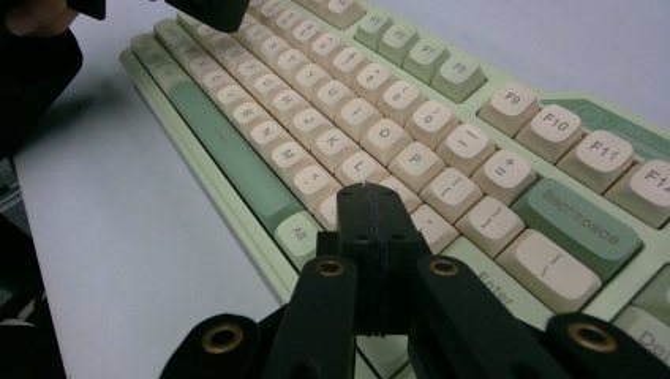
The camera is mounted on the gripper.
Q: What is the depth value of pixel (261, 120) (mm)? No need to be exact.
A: 173 millimetres
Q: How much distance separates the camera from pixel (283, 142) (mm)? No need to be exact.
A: 163 millimetres
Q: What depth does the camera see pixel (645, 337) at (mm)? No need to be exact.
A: 98 millimetres
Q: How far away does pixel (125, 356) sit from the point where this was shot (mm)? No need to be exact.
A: 151 millimetres
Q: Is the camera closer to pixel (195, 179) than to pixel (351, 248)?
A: no
